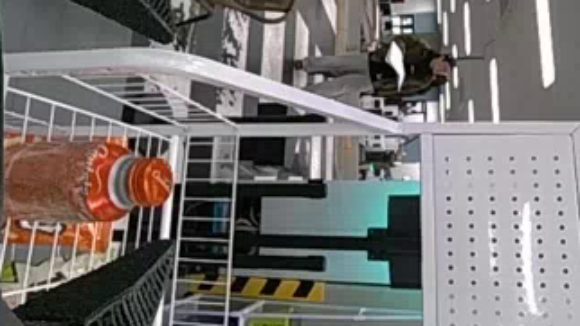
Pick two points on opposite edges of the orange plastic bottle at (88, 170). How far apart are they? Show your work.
Real span ≈ 6.2 cm
Endpoints: (88, 141), (88, 222)
Span in pixels = 222 - 141 = 81 px
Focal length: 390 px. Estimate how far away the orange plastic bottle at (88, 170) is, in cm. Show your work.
Distance from the camera = focal length × real span / span in pixels = 390 × 6.2 / 81 = 29.9 cm
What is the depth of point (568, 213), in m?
0.440
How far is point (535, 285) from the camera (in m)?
0.432
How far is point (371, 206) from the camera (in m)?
2.138
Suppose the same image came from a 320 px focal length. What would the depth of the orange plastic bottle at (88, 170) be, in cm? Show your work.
Distance from the camera = focal length × real span / span in pixels = 320 × 6.2 / 81 = 24.5 cm
